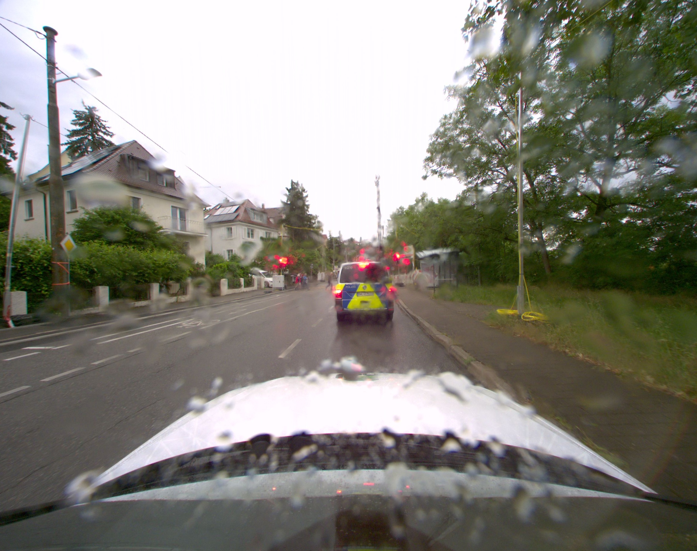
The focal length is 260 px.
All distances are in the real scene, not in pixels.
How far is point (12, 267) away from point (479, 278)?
2403 cm

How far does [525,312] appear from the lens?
578 centimetres

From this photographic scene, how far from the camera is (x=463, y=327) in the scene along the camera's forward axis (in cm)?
651

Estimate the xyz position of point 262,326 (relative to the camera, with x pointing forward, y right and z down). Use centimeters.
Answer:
(773, -269, 154)

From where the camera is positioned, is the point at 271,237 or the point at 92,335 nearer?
the point at 92,335

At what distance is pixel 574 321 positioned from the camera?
4.80 metres

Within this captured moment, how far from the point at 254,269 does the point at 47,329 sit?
852 inches

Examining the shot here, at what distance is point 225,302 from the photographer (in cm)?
1532

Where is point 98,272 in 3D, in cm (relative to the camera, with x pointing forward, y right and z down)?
(1003, -980, -5)

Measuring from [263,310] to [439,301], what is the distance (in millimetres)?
8209

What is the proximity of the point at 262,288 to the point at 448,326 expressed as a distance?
2120cm

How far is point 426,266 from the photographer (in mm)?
19880

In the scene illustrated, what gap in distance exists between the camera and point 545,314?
18.6 ft

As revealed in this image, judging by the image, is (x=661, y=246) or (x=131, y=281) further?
(x=131, y=281)

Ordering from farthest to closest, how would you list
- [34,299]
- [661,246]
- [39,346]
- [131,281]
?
[131,281] → [661,246] → [34,299] → [39,346]

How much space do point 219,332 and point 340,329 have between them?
3.33m

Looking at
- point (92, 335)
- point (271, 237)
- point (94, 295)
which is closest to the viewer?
point (92, 335)

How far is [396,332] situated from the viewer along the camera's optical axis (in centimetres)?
693

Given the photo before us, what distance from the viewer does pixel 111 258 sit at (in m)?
10.6

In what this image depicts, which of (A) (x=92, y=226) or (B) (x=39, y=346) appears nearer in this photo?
(B) (x=39, y=346)

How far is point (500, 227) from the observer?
15.1 metres

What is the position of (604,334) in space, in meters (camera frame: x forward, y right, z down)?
(4.68, 4.51, 1.07)

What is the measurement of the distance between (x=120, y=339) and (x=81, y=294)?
19.2 ft
